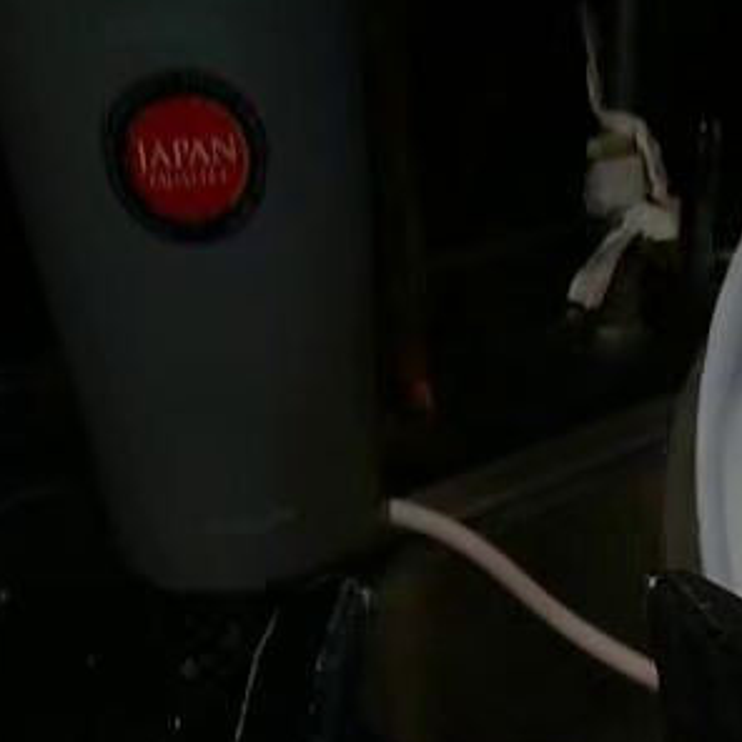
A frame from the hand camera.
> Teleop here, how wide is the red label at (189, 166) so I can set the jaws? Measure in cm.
~3.5 centimetres
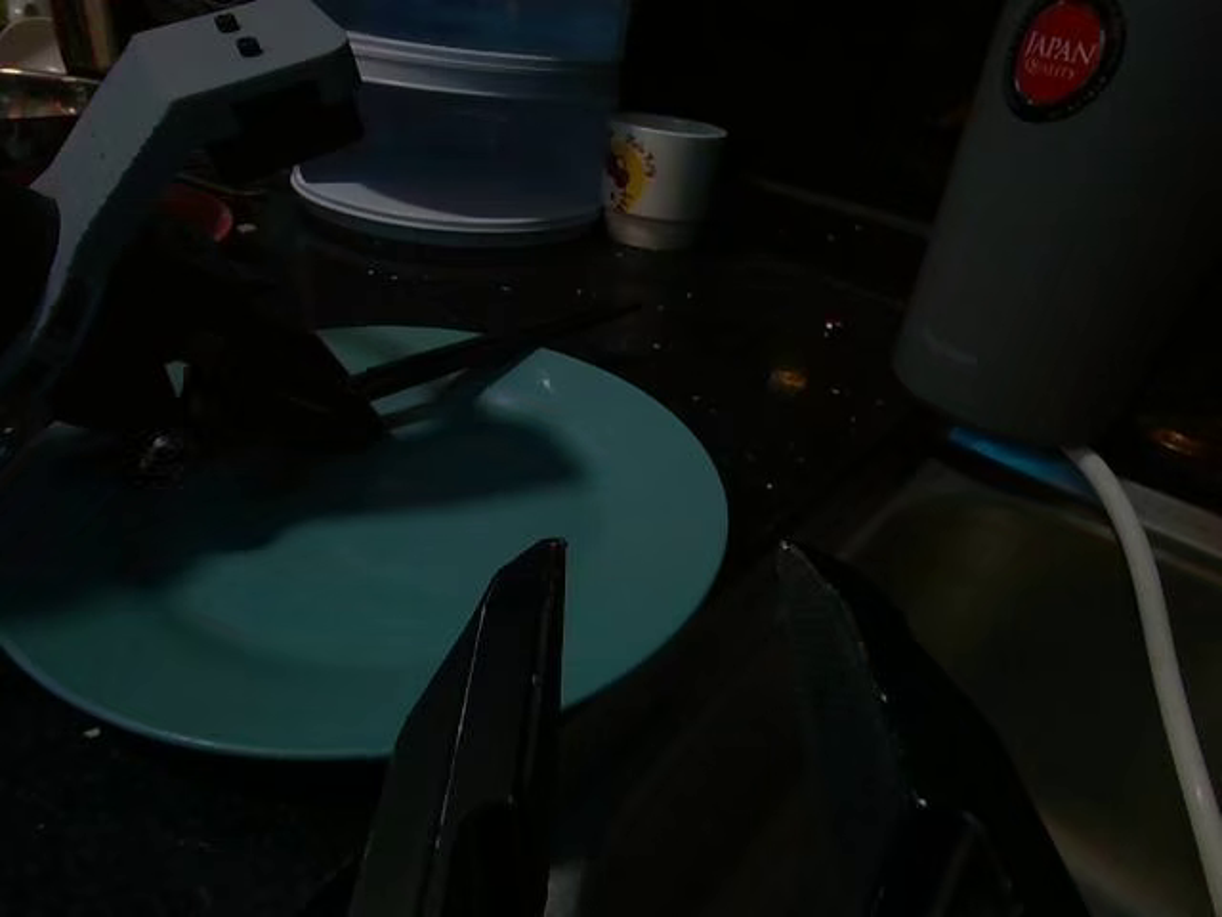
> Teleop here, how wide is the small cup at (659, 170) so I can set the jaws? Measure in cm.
~7.4 centimetres
